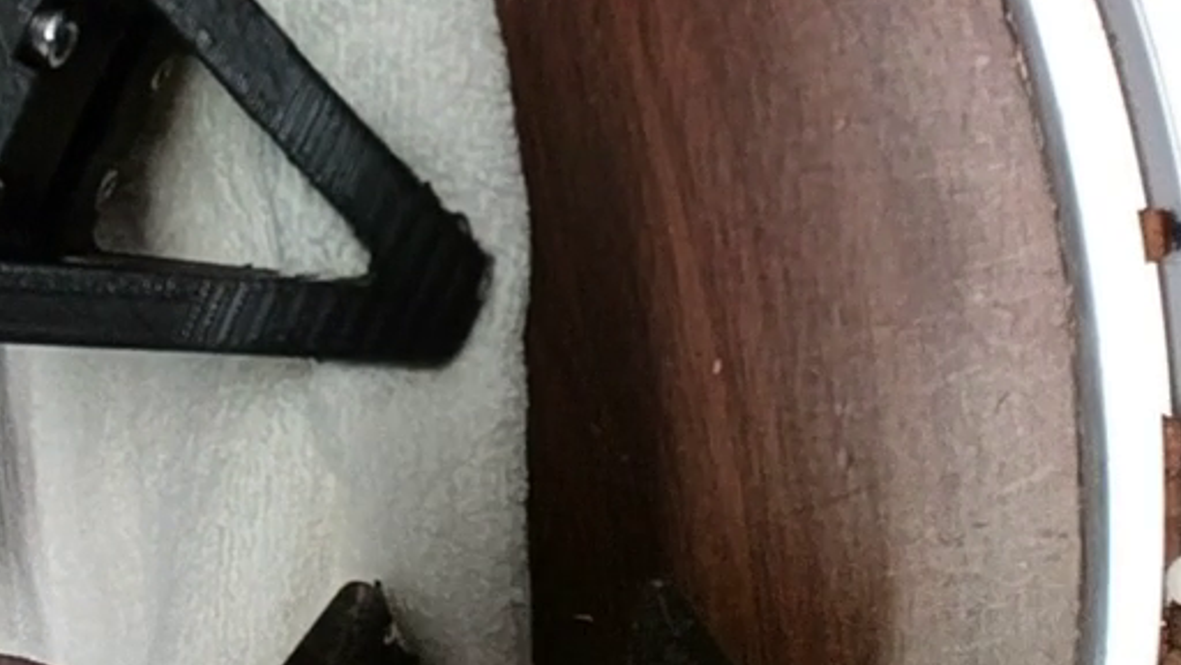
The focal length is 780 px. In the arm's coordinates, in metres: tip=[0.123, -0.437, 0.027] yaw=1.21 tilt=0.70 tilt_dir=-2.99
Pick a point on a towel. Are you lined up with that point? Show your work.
Towel: at (160, 513)
Where the gripper would land if lowered straight down: (512, 618)
Gap right in the picture ≈ -0.064 m
Gap up in the picture ≈ 0.006 m
Picture right, in the arm's axes = (cos(yaw), sin(yaw)) = (cos(1.21), sin(1.21)) = (0.353, 0.936)
Picture up, in the arm's axes = (-sin(yaw), cos(yaw)) = (-0.936, 0.353)
Move = gap right · picture right + gap up · picture up = -0.064 · (0.353, 0.936) + 0.006 · (-0.936, 0.353) = (-0.028, -0.058) m
New position = tip + move = (0.123, -0.437) + (-0.028, -0.058) = (0.095, -0.495) m
Distance to move = √((-0.028)² + (-0.058)²) = 0.064 m
Lined up (within 0.02 m)? 0.064 ≥ 0.02, so no
